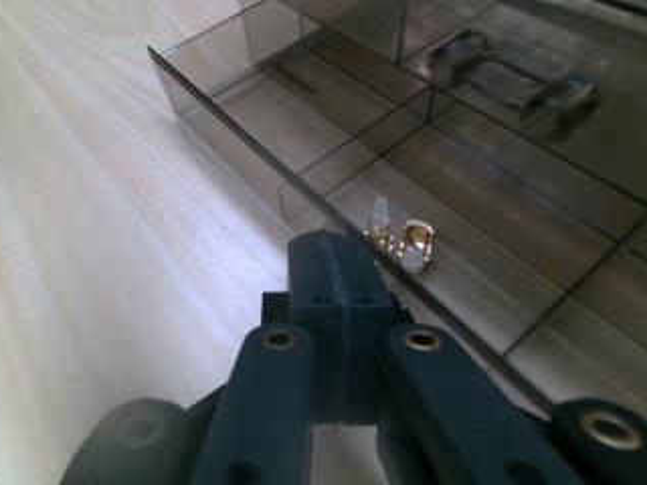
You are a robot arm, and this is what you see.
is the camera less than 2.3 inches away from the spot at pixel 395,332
nope
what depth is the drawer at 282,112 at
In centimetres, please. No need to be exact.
The camera is 18 centimetres from the drawer at 282,112.
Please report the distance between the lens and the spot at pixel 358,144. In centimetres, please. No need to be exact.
Approximately 16 centimetres.
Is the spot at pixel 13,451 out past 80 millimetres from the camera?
yep
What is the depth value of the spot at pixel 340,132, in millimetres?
Roughly 167 millimetres from the viewpoint.
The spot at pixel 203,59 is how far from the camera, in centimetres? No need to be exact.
I'd say 20 centimetres.
